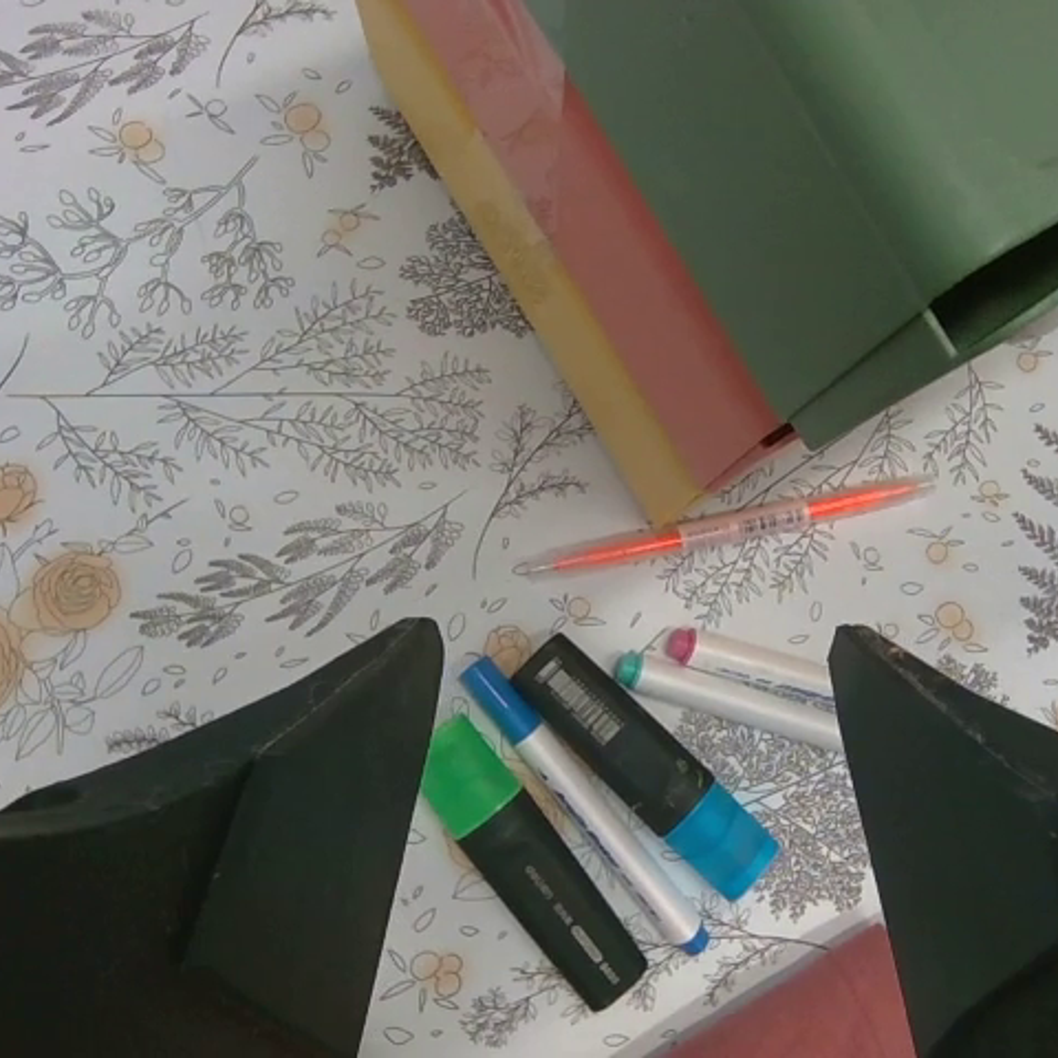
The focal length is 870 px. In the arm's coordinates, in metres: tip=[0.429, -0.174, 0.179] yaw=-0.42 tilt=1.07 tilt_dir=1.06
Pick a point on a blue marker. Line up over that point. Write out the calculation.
Blue marker: at (538, 748)
Going straight down, the gripper lands at: (568, 667)
Offset right in the picture ≈ -0.009 m
Offset up in the picture ≈ -0.026 m
Picture right, in the arm's axes = (cos(yaw), sin(yaw)) = (cos(-0.42), sin(-0.42)) = (0.913, -0.408)
Picture up, in the arm's axes = (-sin(yaw), cos(yaw)) = (0.408, 0.913)
Move = offset right × picture right + offset up × picture up = -0.009 × (0.913, -0.408) + (-0.026) × (0.408, 0.913) = (-0.019, -0.020) m
Goal = tip + move = (0.429, -0.174) + (-0.019, -0.020) = (0.410, -0.194) m
Length of the move = √((-0.019)² + (-0.020)²) = 0.028 m
Lined up before moving (within 0.02 m)? 0.028 ≥ 0.02, so no
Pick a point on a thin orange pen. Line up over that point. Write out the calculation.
Thin orange pen: at (787, 516)
Going straight down, the gripper lands at: (568, 667)
Offset right in the picture ≈ 0.079 m
Offset up in the picture ≈ 0.055 m
Picture right, in the arm's axes = (cos(yaw), sin(yaw)) = (cos(-0.42), sin(-0.42)) = (0.913, -0.408)
Picture up, in the arm's axes = (-sin(yaw), cos(yaw)) = (0.408, 0.913)
Move = offset right × picture right + offset up × picture up = 0.079 × (0.913, -0.408) + 0.055 × (0.408, 0.913) = (0.095, 0.018) m
Goal = tip + move = (0.429, -0.174) + (0.095, 0.018) = (0.524, -0.156) m
Length of the move = √(0.095² + 0.018²) = 0.097 m
Lined up before moving (within 0.02 m)? 0.097 ≥ 0.02, so no
